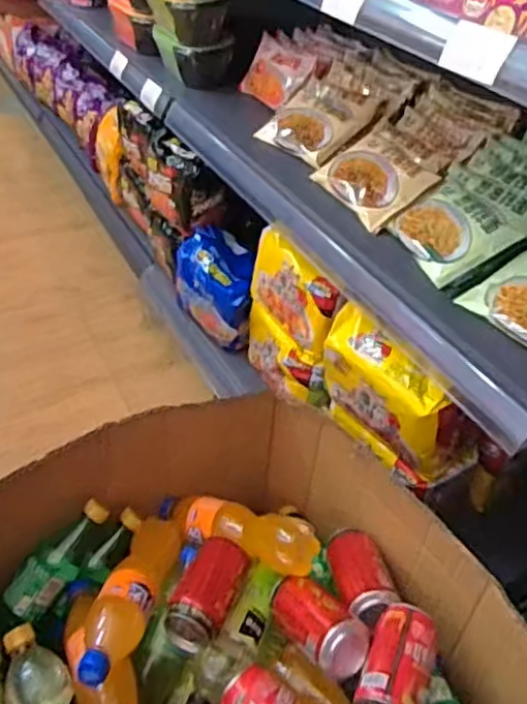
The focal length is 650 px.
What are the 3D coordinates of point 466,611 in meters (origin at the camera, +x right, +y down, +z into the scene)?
(0.220, 0.279, 0.754)

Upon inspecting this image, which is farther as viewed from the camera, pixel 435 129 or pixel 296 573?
pixel 435 129

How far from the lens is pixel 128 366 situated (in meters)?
1.392

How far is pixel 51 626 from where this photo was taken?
81.4cm

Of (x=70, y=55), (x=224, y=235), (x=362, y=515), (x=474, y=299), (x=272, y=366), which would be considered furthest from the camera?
(x=70, y=55)

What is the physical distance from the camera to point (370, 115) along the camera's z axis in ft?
3.391

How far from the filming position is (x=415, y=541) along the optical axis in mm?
789

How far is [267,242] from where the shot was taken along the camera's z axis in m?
1.053

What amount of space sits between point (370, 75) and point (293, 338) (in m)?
0.479

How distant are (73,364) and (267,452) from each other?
62.0 cm

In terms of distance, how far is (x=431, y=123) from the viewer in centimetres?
100.1

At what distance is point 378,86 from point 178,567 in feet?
2.665

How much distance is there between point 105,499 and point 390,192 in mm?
569

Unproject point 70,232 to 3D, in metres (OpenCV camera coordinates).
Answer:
(-0.532, -0.330, 1.748)

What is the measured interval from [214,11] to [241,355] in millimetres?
643

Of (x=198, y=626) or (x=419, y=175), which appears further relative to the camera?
(x=419, y=175)

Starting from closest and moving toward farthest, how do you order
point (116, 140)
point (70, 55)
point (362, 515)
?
point (362, 515)
point (116, 140)
point (70, 55)

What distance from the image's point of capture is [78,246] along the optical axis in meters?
1.729

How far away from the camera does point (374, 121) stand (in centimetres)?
102.0

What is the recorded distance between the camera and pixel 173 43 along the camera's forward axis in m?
1.172

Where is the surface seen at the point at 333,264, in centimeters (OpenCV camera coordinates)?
(9.6, -12.2, 89.3)

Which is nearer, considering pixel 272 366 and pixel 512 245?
pixel 512 245

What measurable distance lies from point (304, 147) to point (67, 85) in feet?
3.530
